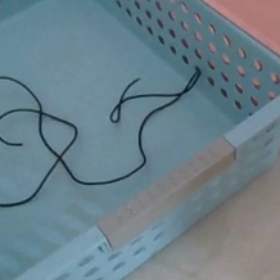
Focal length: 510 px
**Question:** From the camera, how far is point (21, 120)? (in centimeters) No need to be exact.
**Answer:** Roughly 40 cm

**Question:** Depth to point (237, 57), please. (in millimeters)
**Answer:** Roughly 323 mm

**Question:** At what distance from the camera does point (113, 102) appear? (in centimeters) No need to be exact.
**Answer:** Roughly 39 cm

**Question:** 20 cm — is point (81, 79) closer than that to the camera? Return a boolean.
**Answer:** False

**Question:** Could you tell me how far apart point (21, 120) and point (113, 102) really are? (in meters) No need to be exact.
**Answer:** Roughly 0.07 m

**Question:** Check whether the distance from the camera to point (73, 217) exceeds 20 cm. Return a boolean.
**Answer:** True

